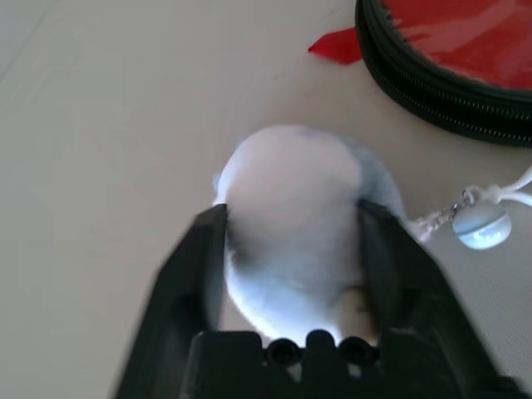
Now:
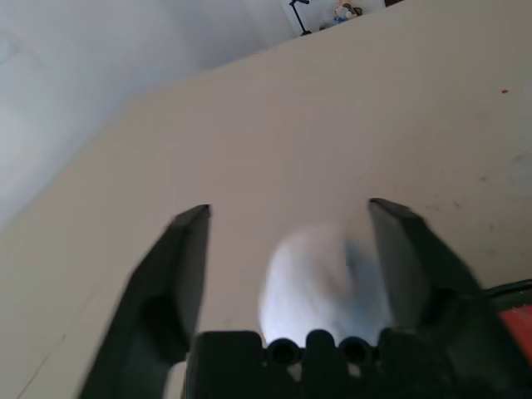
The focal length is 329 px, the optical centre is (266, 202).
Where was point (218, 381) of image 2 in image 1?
on the gripper
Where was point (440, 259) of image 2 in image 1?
on the gripper
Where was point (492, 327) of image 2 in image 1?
on the gripper
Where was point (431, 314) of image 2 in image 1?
on the gripper
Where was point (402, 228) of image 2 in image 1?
on the gripper
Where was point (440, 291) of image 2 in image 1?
on the gripper
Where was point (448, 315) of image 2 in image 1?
on the gripper
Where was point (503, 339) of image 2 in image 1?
on the gripper
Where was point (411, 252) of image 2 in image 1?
on the gripper
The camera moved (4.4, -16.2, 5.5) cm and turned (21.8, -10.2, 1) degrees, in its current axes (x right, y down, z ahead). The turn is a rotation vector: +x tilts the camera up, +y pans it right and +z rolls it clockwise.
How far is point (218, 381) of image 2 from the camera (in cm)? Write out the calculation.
Match in image 1: it moves with the camera, so can't triangulate
Depth ≈ 6.3 cm
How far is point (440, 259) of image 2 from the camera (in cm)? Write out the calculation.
Match in image 1: it moves with the camera, so can't triangulate
Depth ≈ 8.6 cm
